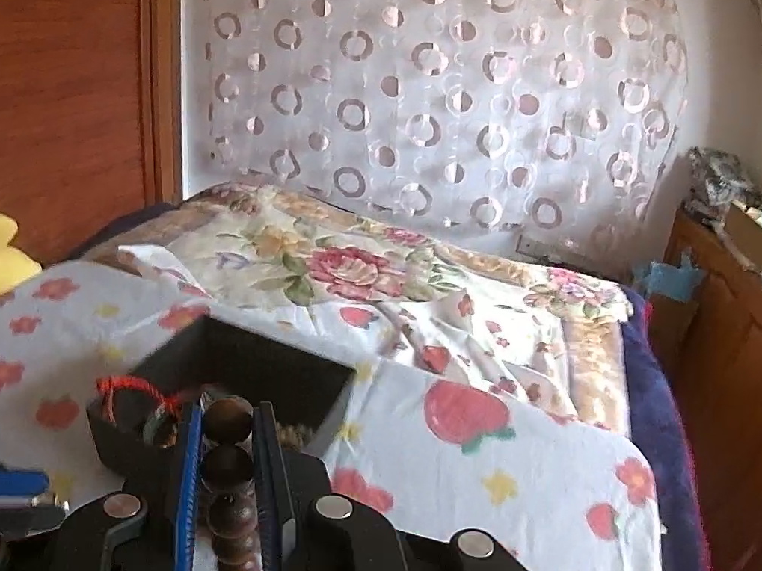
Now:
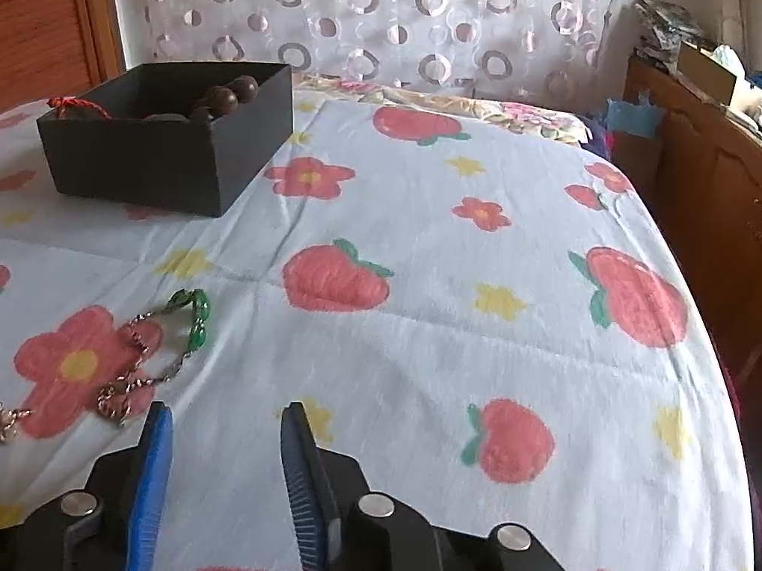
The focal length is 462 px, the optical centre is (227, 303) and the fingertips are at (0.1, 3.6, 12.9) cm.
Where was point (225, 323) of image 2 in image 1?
out of view
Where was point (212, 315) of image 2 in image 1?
out of view
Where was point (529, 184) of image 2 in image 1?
[553, 506]
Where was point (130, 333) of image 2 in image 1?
out of view
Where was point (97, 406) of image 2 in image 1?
out of view
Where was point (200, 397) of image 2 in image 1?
out of view
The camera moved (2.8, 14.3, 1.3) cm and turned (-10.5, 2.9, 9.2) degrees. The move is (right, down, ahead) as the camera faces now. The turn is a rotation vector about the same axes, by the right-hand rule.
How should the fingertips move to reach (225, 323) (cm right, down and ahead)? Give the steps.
Match in image 1: out of view, so can't triangulate
Depth ≈ 19.0 cm
Right of the camera = (x - centre x) × depth / focal length = (225 - 227) × 19.0 / 462 = -0.1 cm
Down from the camera = (y - centre y) × depth / focal length = (323 - 303) × 19.0 / 462 = 0.8 cm
Offset = (right, down, depth) - fingertips = (-0.1, 0.8, 19.0) - (0.1, 3.6, 12.9) = (-0.2, -2.8, 6.1) cm
Is that point where the fingertips would close? no
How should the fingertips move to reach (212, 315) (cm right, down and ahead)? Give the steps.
Match in image 1: out of view, so can't triangulate
Depth ≈ 19.4 cm
Right of the camera = (x - centre x) × depth / focal length = (212 - 227) × 19.4 / 462 = -0.6 cm
Down from the camera = (y - centre y) × depth / focal length = (315 - 303) × 19.4 / 462 = 0.5 cm
Offset = (right, down, depth) - fingertips = (-0.6, 0.5, 19.4) - (0.1, 3.6, 12.9) = (-0.7, -3.1, 6.5) cm
Is that point where the fingertips would close? no
